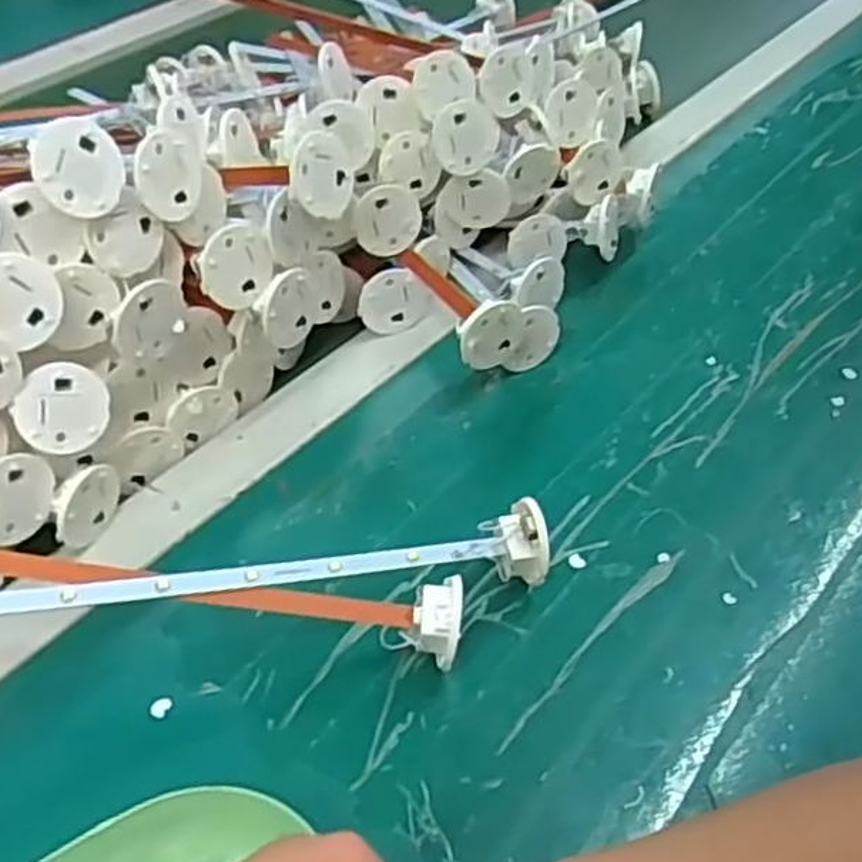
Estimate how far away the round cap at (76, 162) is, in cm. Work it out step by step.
Opposite edges: (76, 117), (76, 218)
Real size ≈ 4.2 cm
Apparent size = 218 − 117 = 101 px
Focal length ≈ 920 px
Depth = focal length × real size / apparent size = 920 × 4.2 / 101 = 38.3 cm
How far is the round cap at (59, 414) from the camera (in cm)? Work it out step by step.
Opposite edges: (9, 409), (110, 409)
Real size ≈ 4.4 cm
Apparent size = 110 − 9 = 101 px
Depth = focal length × real size / apparent size = 920 × 4.4 / 101 = 40.1 cm
